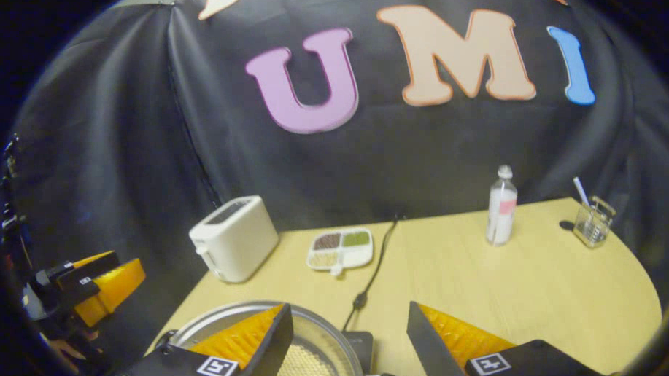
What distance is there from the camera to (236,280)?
1.560 feet

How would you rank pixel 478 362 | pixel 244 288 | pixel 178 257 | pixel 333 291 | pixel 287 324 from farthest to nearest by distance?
pixel 178 257 → pixel 244 288 → pixel 333 291 → pixel 287 324 → pixel 478 362

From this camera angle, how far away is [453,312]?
0.999 feet

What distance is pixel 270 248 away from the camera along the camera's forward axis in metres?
0.60

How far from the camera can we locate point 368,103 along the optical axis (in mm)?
537

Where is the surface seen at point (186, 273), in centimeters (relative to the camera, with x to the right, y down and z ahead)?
(-46.4, 28.1, 57.4)

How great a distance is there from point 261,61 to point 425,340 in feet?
2.31

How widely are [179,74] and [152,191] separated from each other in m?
0.46

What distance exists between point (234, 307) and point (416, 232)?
47.4cm

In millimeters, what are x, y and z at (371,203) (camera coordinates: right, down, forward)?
(105, 50, 656)

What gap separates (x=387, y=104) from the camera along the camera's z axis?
0.53m

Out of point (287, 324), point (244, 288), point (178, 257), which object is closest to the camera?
point (287, 324)

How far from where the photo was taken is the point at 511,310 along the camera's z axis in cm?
25.9

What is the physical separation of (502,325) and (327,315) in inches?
12.21

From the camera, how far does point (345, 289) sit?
0.42m

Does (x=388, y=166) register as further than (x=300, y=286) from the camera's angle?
Yes

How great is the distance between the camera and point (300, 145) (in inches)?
24.43

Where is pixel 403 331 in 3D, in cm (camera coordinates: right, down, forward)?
(10.8, 25.8, 29.9)

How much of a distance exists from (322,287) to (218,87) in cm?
68.3

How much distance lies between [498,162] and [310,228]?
1.977ft

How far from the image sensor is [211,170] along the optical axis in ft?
2.33

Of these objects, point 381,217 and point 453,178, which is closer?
point 453,178

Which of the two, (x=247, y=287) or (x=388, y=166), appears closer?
(x=247, y=287)
